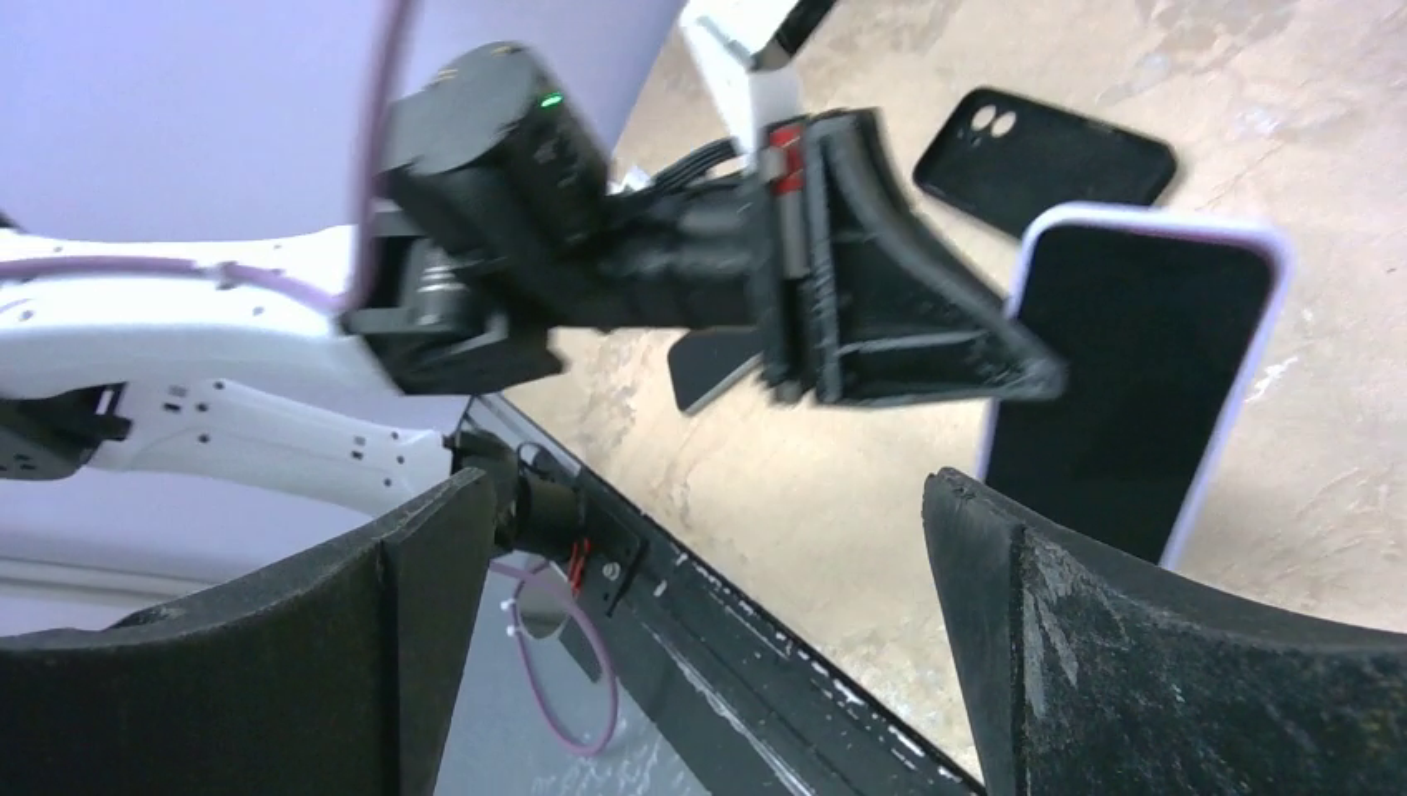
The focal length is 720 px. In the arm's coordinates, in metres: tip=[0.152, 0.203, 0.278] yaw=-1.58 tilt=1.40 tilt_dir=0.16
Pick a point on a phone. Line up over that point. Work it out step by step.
Phone: pixel (1150, 286)
Going straight down, the gripper lands at: (1127, 621)
Gap right in the image ≈ 0.067 m
Gap up in the image ≈ 0.081 m
Image right, in the arm's axes = (cos(yaw), sin(yaw)) = (cos(-1.58), sin(-1.58)) = (-0.009, -1.000)
Image up, in the arm's axes = (-sin(yaw), cos(yaw)) = (1.000, -0.009)
Move = gap right × image right + gap up × image up = 0.067 × (-0.009, -1.000) + 0.081 × (1.000, -0.009) = (0.080, -0.068) m
New position = tip + move = (0.152, 0.203) + (0.080, -0.068) = (0.232, 0.135) m
Length of the move = √(0.080² + (-0.068)²) = 0.105 m
Lined up before the move (within 0.02 m)? 0.105 ≥ 0.02, so no
